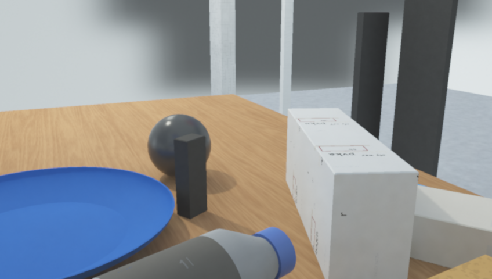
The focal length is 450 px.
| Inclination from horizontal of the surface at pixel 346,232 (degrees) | 90 deg |
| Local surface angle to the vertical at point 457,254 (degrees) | 0 deg |
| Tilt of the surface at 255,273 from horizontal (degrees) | 63 deg |
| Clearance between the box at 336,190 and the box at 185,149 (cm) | 8.0 centimetres |
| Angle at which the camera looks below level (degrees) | 16 deg |
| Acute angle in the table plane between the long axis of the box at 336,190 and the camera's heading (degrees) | 3 deg |
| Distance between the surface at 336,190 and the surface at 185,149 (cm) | 14.2 centimetres |
